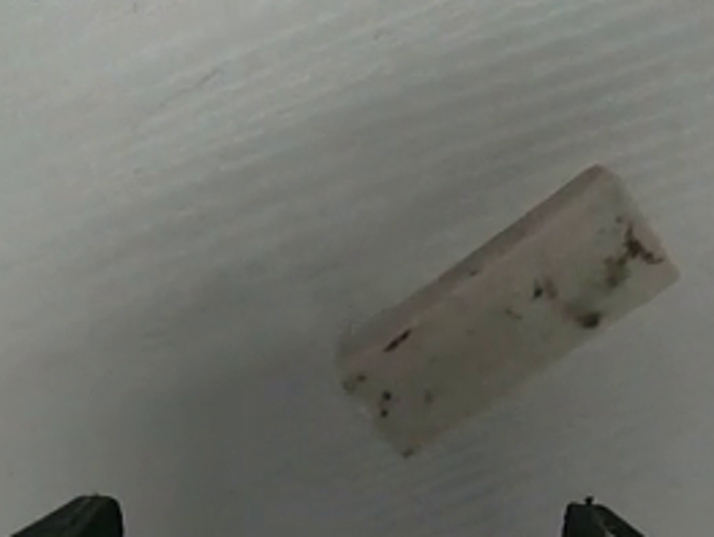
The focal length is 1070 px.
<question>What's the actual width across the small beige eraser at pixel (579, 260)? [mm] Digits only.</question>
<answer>21</answer>
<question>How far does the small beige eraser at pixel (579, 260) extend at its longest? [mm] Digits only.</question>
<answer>53</answer>
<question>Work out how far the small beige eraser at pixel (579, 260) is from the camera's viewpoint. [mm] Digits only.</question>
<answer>166</answer>
